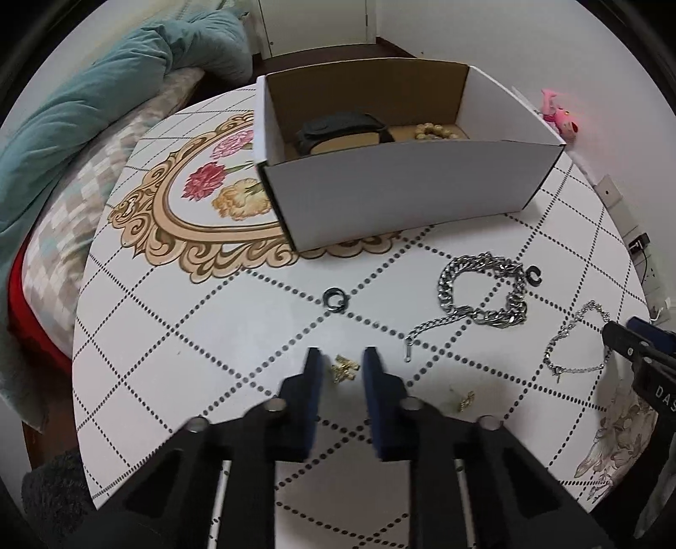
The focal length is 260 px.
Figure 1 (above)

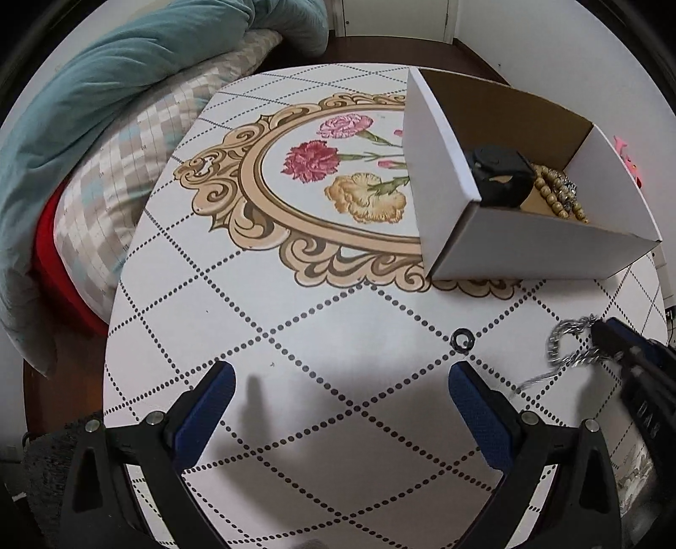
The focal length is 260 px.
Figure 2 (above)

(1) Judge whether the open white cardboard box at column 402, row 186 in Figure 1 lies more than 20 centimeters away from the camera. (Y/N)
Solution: N
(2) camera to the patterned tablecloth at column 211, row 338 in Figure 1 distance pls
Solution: 13.8 centimeters
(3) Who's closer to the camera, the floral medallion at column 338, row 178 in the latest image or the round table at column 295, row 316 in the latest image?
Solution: the round table
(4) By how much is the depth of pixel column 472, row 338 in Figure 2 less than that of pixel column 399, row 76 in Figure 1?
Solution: 2.8 centimeters
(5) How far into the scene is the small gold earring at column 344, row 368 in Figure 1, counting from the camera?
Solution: 12.9 centimeters
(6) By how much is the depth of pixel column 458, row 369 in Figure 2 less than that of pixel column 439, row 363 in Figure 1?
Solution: 2.4 centimeters
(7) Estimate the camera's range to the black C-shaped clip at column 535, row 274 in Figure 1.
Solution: 14.1 centimeters
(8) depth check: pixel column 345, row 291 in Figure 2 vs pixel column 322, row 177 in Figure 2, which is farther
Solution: pixel column 322, row 177 in Figure 2
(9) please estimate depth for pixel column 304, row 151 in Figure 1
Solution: 12.6 centimeters
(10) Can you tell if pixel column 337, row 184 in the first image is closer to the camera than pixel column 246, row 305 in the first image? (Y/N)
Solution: Y
